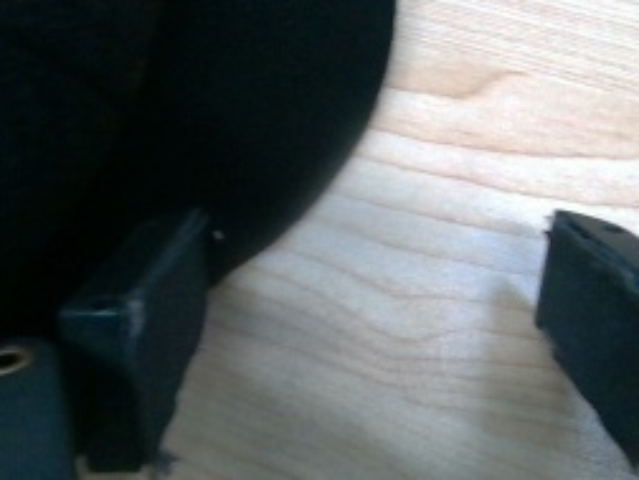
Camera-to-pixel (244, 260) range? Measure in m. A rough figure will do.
The camera depth at pixel (244, 260) is 0.12 meters.
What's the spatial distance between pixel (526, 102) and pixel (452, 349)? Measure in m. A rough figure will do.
Between pixel (526, 102) and pixel (452, 349), the distance is 0.07 meters.
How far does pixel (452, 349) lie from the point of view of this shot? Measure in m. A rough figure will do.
Pixel (452, 349) lies at roughly 0.11 meters from the camera.
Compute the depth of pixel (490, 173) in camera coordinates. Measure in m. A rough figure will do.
Looking through the camera, pixel (490, 173) is about 0.13 meters away.
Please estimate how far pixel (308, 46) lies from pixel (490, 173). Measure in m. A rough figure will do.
Measured in 3D, the distance from pixel (308, 46) to pixel (490, 173) is 0.05 meters.
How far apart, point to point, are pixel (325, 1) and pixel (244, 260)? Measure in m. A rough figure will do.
From pixel (325, 1) to pixel (244, 260) it is 0.07 meters.
